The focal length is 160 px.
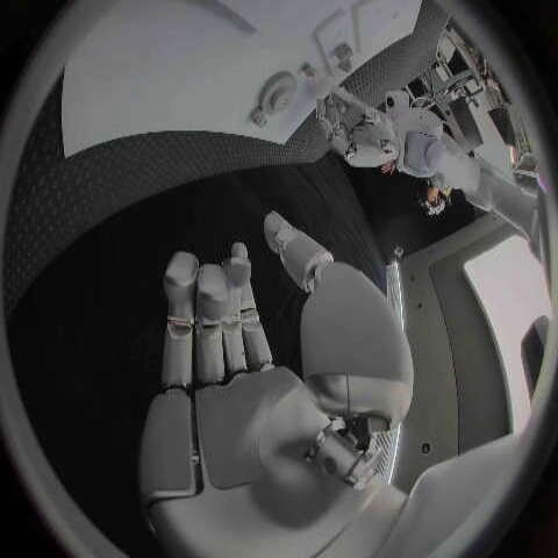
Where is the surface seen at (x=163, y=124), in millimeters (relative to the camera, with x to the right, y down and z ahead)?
(-108, -117, 100)

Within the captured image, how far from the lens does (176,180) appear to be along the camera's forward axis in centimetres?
18.8

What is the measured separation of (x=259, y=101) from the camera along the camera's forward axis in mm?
160

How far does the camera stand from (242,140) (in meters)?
0.222

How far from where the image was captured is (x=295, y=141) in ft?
1.166

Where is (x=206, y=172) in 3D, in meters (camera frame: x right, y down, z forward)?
(-0.118, -0.142, 0.229)

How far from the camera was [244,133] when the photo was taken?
20.5cm

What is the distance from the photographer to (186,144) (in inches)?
5.88

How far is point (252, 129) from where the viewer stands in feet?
0.687

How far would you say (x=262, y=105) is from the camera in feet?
0.525

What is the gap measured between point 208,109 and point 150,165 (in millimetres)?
84

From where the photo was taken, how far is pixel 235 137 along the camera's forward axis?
0.206 meters

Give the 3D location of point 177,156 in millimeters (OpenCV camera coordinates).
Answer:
(-125, -123, 153)
